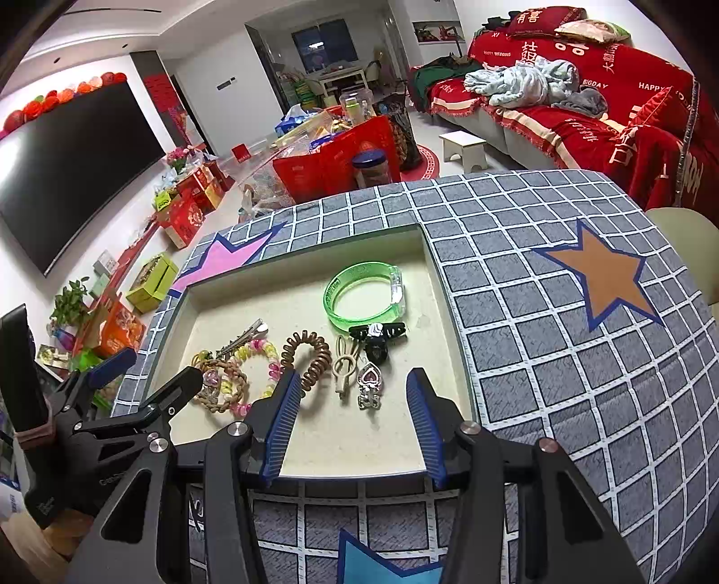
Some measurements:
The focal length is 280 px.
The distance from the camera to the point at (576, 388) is 0.14 metres.
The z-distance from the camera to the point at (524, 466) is 0.06 metres.
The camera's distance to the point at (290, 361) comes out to 0.21 metres.
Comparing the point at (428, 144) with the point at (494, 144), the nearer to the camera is the point at (494, 144).
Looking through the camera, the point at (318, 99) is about 4.36 metres away.
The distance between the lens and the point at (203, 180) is 2.09 metres.
